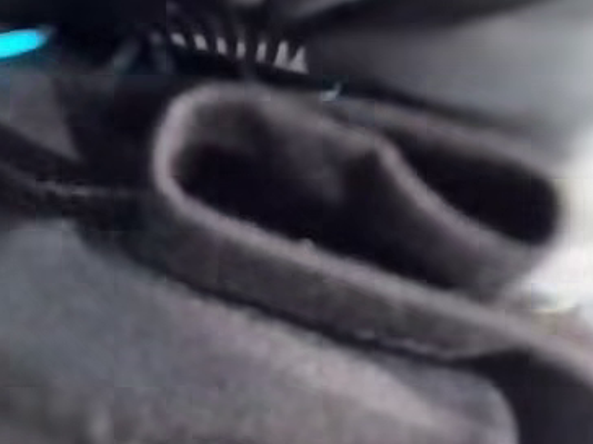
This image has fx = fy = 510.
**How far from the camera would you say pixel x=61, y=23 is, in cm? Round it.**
about 9 centimeters

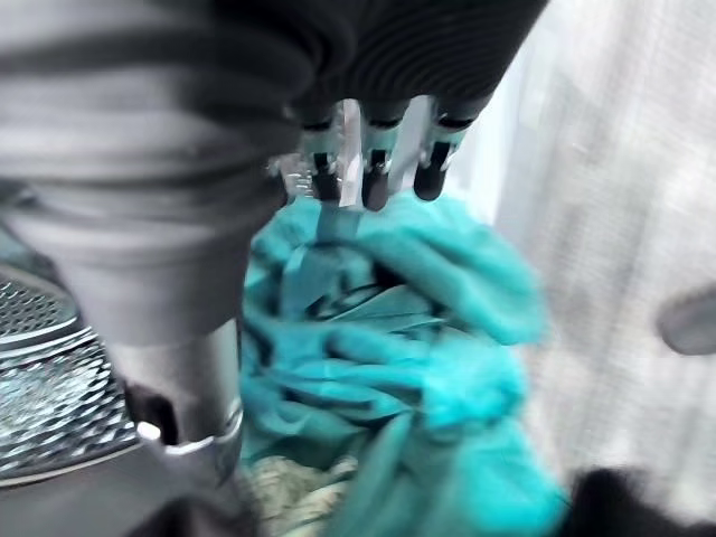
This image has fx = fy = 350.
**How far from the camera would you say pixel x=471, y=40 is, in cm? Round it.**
about 6 centimeters

